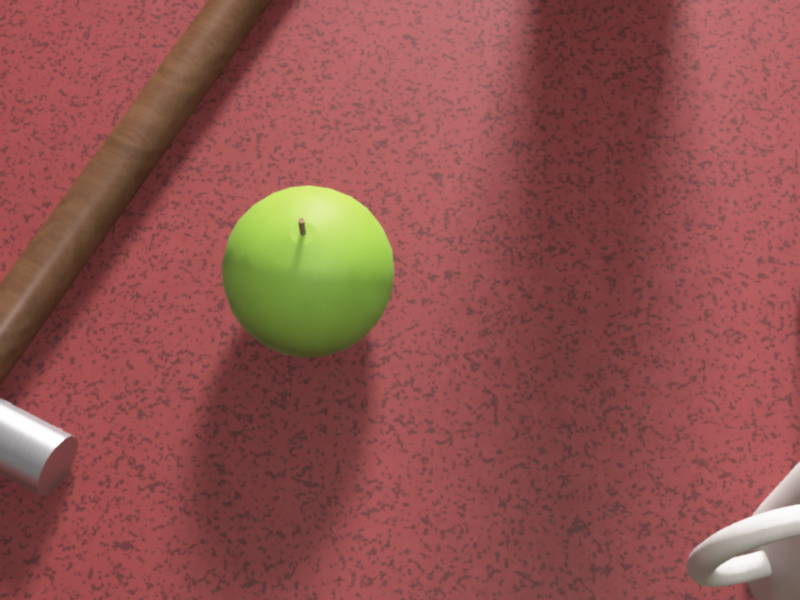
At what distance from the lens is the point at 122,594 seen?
0.487 metres

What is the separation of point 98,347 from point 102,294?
26 millimetres

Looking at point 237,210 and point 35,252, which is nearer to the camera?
point 35,252

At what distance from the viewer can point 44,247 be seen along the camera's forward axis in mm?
527

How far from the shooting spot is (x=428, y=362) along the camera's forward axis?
531 mm

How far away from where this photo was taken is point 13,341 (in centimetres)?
51.3

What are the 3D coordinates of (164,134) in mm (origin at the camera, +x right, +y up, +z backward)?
(-108, 76, -560)

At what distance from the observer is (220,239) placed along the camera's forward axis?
55.7 centimetres

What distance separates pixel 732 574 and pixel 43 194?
34.4cm

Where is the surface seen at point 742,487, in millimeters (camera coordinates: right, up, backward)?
(141, -77, -506)

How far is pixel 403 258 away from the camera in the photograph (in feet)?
1.815

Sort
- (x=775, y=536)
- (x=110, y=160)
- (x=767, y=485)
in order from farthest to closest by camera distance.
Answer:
(x=110, y=160), (x=767, y=485), (x=775, y=536)

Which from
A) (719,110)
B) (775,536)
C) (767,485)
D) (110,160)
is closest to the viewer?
(775,536)

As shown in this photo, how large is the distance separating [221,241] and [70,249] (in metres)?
0.067

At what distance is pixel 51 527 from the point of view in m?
0.499

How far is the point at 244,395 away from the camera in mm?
524

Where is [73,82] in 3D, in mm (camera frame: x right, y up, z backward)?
(-159, 106, -596)

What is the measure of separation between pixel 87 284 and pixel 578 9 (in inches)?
10.88

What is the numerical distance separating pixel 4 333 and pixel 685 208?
30.6cm

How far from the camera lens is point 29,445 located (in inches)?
19.14

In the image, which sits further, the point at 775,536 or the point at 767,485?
the point at 767,485

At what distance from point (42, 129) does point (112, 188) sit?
0.221 ft
